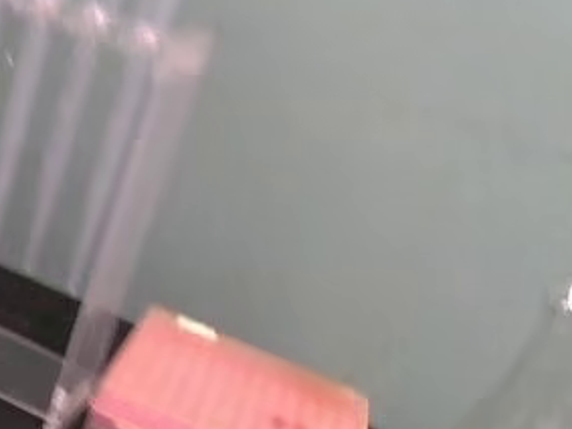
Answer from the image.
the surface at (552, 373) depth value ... 321 mm.
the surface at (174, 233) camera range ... 792 mm.
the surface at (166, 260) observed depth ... 803 mm.
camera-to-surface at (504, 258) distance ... 753 mm.
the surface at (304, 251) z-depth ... 780 mm.
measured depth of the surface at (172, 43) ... 317 mm.
